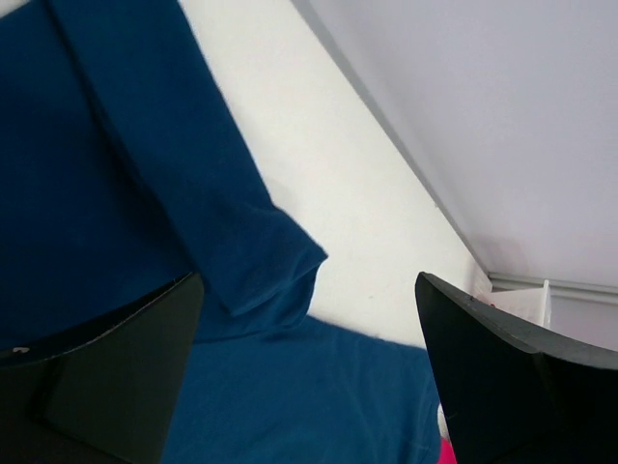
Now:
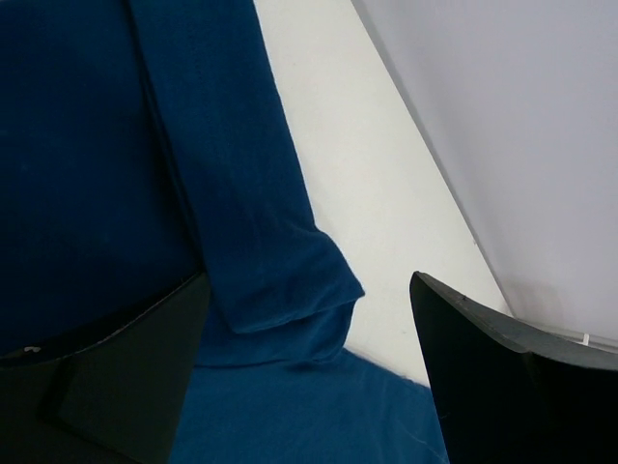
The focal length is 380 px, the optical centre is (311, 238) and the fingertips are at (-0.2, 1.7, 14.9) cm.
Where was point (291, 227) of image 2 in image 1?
[250, 208]
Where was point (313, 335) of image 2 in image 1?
[278, 304]
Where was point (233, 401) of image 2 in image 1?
[214, 373]
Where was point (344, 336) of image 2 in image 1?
[308, 301]
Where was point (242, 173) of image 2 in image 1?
[197, 167]
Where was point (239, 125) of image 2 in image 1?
[188, 124]
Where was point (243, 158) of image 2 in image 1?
[196, 153]
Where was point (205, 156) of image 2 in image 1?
[161, 159]
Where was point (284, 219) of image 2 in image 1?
[242, 202]
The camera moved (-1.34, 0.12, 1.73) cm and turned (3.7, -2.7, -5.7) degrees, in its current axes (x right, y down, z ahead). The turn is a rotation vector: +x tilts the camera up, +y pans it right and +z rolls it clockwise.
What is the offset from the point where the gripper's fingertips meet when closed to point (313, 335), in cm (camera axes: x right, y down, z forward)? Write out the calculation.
Match in image 1: (278, 304)
Lens distortion: small
With the camera's turn undone = (278, 304) rotated by (-3.7, 2.7, 5.7) degrees = (288, 327)
Parallax in x = 288 − 313 = -25 px
Pixels from centre = 288 − 311 = -23 px
Depth = (focal length × move right − pixels from centre × move ahead) / parallax = (380 × (-1.34) − (-23) × 1.73) / (-25) = (-509.2 − (-39.79)) / (-25) = -469.41 / (-25) = 18.8 cm
Right of the camera = (x − centre x) × depth / focal length = (313 − 311) × 18.8 / 380 = 0.1 cm
Down from the camera = (y − centre y) × depth / focal length = (335 − 238) × 18.8 / 380 = 4.8 cm
Offset = (right, down, depth) − fingertips = (0.1, 4.8, 18.8) − (-0.2, 1.7, 14.9) = (0.3, 3.1, 3.9) cm
Would closing now pinch that exact spot? no
